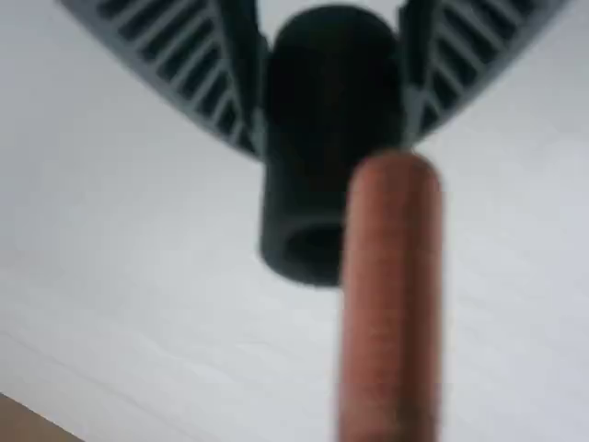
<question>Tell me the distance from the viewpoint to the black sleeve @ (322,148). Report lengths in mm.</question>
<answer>Roughly 87 mm from the viewpoint.</answer>
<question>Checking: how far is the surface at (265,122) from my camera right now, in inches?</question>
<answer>That's 3.8 in.</answer>
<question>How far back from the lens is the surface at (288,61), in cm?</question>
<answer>Approximately 9.4 cm.</answer>
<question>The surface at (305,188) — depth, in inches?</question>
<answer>Maybe 3.4 in.</answer>
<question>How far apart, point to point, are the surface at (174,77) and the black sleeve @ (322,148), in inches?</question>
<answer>It's about 1.3 in.</answer>
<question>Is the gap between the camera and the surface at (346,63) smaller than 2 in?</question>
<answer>no</answer>
